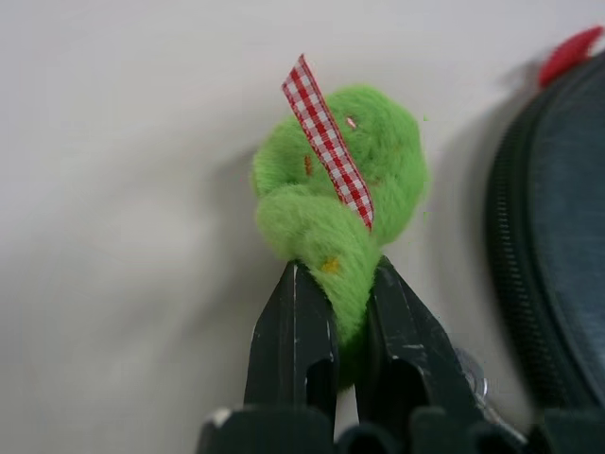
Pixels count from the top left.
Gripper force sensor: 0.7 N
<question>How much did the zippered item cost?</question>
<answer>Can't tell from the photo</answer>
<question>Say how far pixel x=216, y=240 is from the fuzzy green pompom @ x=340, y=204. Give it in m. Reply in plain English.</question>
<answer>About 0.046 metres.</answer>
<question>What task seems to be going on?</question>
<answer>The gripper seems to be grasping a fuzzy green object on or just above a white surface.</answer>
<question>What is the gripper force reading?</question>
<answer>0.7 N</answer>
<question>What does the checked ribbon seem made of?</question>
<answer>Woven fabric</answer>
